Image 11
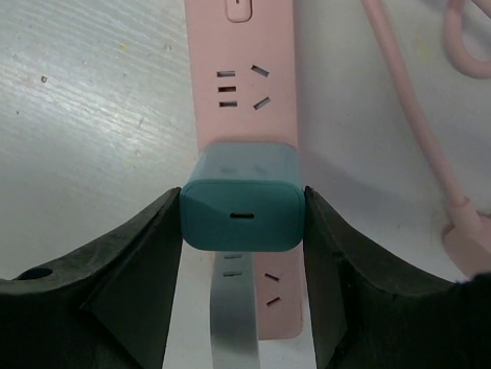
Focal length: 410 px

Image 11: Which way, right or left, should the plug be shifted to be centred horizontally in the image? Left
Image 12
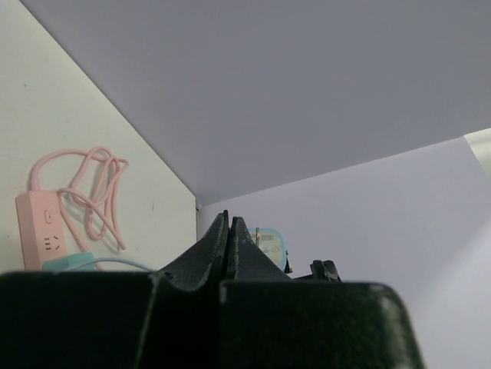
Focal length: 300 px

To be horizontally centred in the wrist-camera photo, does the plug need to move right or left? Right
